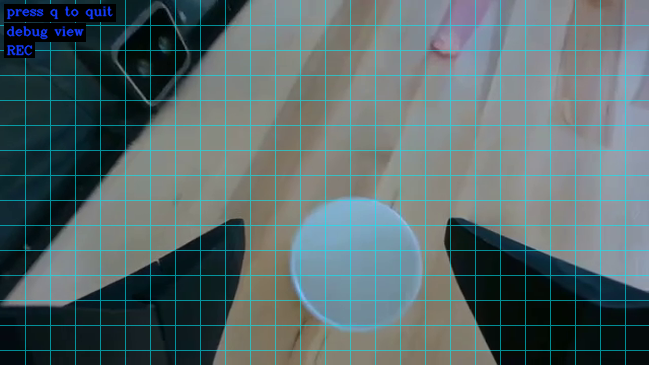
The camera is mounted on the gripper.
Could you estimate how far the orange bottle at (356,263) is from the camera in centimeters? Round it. From where the picture was taken, the orange bottle at (356,263) is about 11 cm away.
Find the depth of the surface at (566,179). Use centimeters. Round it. The distance from the camera to the surface at (566,179) comes out to 20 cm.
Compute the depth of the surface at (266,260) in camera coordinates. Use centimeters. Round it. From the viewpoint of this photo, the surface at (266,260) is 17 cm away.
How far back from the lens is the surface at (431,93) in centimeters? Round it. The distance between the lens and the surface at (431,93) is 22 cm.
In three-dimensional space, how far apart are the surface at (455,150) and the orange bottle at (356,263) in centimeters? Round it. Taking depth into account, the surface at (455,150) and the orange bottle at (356,263) are 13 cm apart.
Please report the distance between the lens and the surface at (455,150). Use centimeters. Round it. The distance from the camera to the surface at (455,150) is 21 cm.
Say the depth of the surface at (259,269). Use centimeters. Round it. In camera coordinates, the surface at (259,269) has a depth of 17 cm.
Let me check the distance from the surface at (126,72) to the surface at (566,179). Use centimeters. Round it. The estimated distance from the surface at (566,179) to the surface at (126,72) is 26 cm.
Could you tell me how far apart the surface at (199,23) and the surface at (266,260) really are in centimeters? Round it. The straight-line distance between the surface at (199,23) and the surface at (266,260) is 17 cm.
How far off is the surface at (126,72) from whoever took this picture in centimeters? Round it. In camera coordinates, the surface at (126,72) has a depth of 16 cm.
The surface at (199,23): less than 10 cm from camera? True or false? false
